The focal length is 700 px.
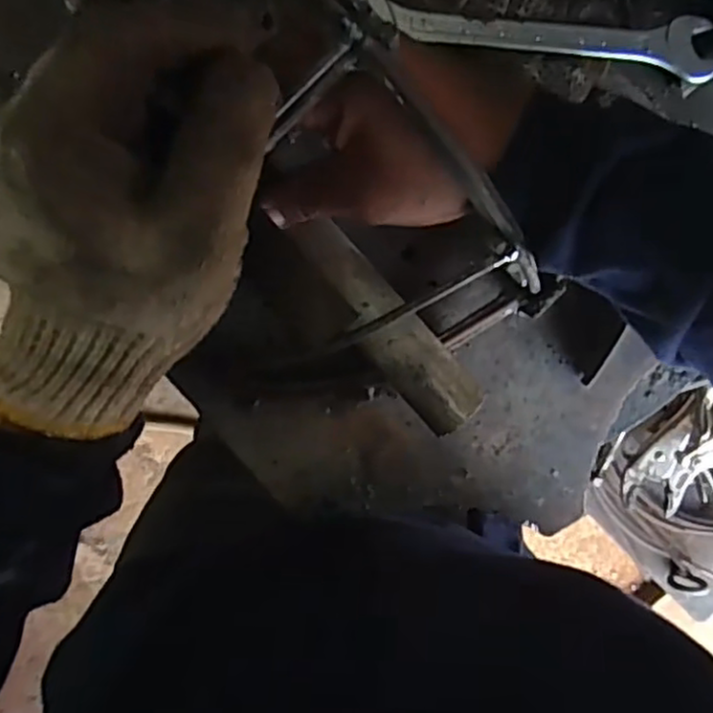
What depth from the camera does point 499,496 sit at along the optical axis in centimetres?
38.8

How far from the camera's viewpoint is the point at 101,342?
0.23 metres

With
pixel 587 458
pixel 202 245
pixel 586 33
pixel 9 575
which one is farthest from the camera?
pixel 587 458

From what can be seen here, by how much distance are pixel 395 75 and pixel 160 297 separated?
113 mm

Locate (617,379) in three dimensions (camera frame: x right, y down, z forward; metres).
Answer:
(0.144, 0.013, 0.374)

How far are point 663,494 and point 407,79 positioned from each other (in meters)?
0.58

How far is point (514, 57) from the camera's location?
34.1cm

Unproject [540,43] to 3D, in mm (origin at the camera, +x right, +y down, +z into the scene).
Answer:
(95, -162, 341)

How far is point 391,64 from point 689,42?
208 mm

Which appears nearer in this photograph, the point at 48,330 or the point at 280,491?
the point at 48,330

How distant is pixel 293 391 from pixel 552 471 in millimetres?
148

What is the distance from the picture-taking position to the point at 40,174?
212mm

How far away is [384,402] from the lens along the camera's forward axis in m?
0.39

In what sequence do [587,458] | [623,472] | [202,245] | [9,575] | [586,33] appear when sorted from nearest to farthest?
[202,245] < [9,575] < [586,33] < [587,458] < [623,472]

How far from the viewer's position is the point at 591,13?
34.7 centimetres

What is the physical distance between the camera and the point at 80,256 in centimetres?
21.8

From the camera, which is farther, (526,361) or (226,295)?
(526,361)

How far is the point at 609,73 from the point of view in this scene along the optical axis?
349mm

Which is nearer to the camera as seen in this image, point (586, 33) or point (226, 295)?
point (226, 295)

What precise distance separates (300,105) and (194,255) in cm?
7.7

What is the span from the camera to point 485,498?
390mm

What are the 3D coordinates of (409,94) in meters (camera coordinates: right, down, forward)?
(0.019, -0.096, 0.246)
